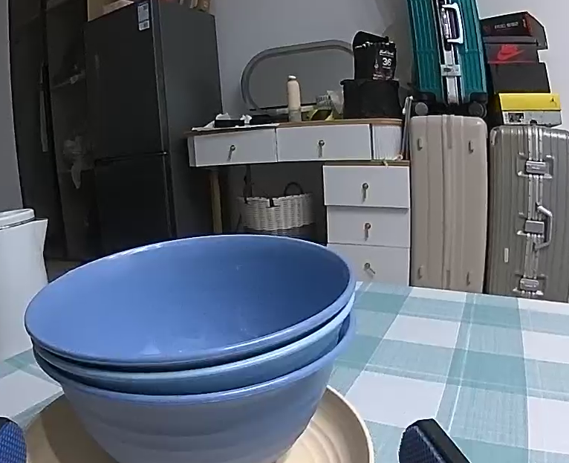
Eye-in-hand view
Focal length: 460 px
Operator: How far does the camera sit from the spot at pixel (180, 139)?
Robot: It's about 2138 mm away.
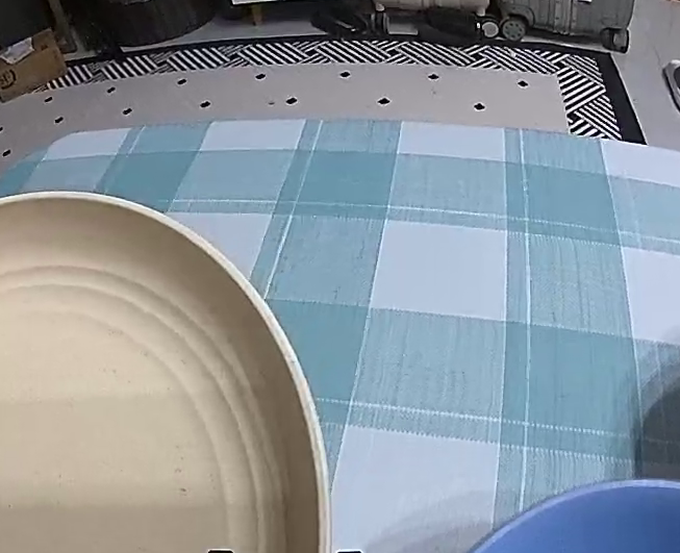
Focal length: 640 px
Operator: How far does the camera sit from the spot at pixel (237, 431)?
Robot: It's about 147 mm away.
